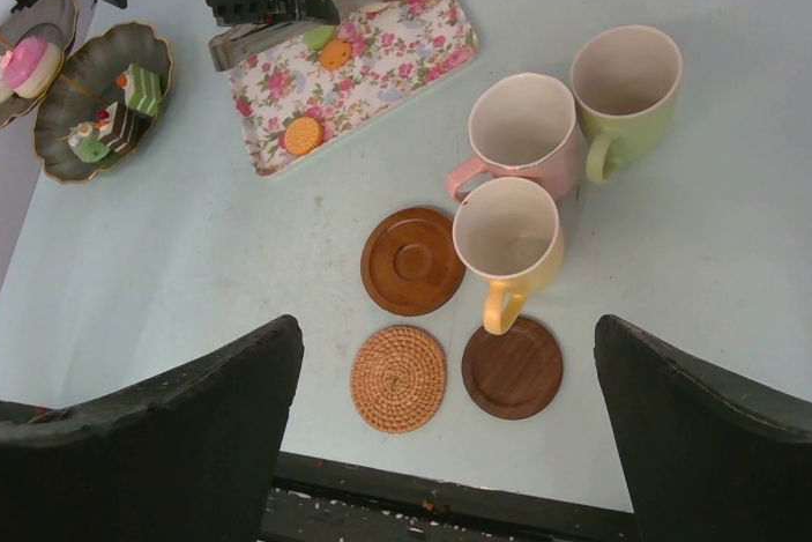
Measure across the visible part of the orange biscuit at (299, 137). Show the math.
Physical size ~ 4.9 cm
Edge pixels: (285, 147), (319, 124)
Size in the image = sqrt((319 - 285)**2 + (147 - 124)**2) = 41 px
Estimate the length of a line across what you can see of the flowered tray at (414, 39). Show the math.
Physical size ~ 30.1 cm
Edge pixels: (243, 124), (465, 16)
Size in the image = sqrt((465 - 243)**2 + (124 - 16)**2) = 247 px
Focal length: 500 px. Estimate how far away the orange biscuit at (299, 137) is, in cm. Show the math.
Depth = focal length * physical size / size in the image = 500 * 4.9 / 41 = 59.8 cm
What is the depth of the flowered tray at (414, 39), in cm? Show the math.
Depth = focal length * physical size / size in the image = 500 * 30.1 / 247 = 60.9 cm
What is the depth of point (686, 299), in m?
0.411
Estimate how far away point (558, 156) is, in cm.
36.7
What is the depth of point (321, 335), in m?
0.512
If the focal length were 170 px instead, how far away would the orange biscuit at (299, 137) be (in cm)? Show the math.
Depth = focal length * physical size / size in the image = 170 * 4.9 / 41 = 20.3 cm
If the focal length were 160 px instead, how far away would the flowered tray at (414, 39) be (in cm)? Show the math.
Depth = focal length * physical size / size in the image = 160 * 30.1 / 247 = 19.5 cm
